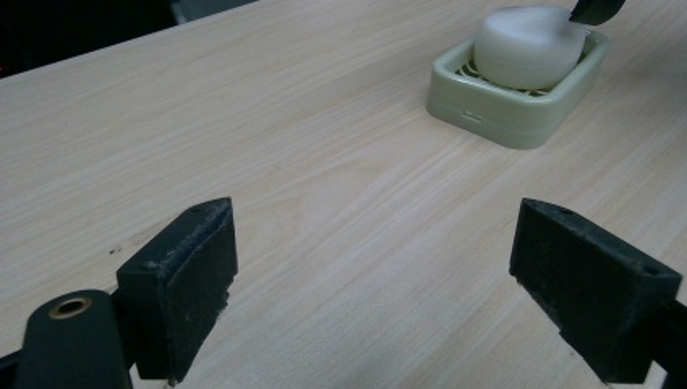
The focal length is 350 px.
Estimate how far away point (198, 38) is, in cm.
38.9
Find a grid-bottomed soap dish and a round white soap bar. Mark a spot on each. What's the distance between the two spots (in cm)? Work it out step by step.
Grid-bottomed soap dish: at (516, 117), depth ≈ 21.5 cm
Round white soap bar: at (529, 39), depth ≈ 21.7 cm
Offset across the image ≈ 5.0 cm
Depth offset = 21.7 - 21.5 = 0.2 cm
Total distance = √(offset across the image² + depth offset²) = √(5.0² + 0.2²) = 5.0 cm
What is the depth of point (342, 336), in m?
0.15
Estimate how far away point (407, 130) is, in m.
0.25
